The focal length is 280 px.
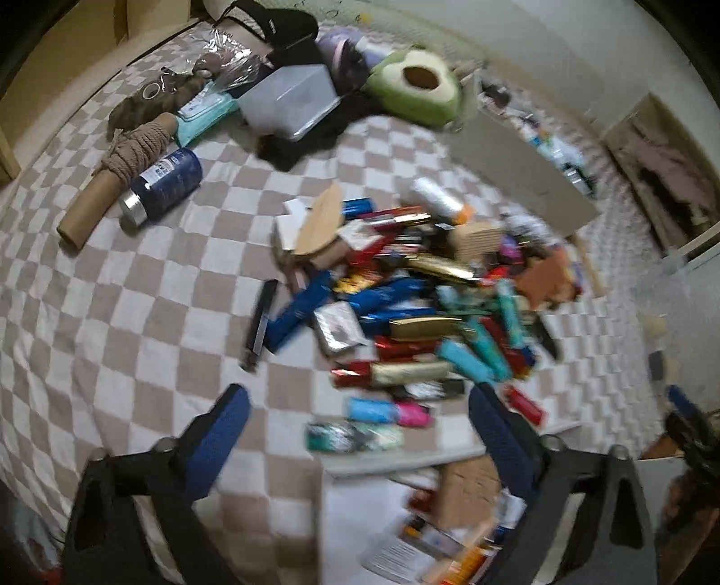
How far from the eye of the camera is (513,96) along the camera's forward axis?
1.282 feet

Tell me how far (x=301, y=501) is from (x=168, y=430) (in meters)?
0.12

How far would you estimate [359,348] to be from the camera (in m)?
0.25

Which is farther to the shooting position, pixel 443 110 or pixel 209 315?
pixel 443 110

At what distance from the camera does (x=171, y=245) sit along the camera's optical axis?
0.720 ft

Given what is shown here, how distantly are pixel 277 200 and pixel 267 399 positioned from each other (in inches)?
8.16

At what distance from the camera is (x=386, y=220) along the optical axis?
289mm

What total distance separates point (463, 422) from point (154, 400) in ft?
0.93

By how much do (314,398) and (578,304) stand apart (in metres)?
0.45

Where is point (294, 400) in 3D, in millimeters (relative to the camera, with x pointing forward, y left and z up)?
(214, 51, -75)

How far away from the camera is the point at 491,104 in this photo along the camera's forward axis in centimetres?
39.9

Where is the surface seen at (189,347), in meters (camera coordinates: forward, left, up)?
(0.198, 0.140, -0.032)

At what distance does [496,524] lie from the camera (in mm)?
194

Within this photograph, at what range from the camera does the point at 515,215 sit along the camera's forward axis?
0.34 meters

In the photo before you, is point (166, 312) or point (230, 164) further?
point (230, 164)

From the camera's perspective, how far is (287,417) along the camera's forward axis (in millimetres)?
206

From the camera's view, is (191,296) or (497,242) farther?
(497,242)

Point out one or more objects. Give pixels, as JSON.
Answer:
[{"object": "checkered bed", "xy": [112, 315]}]
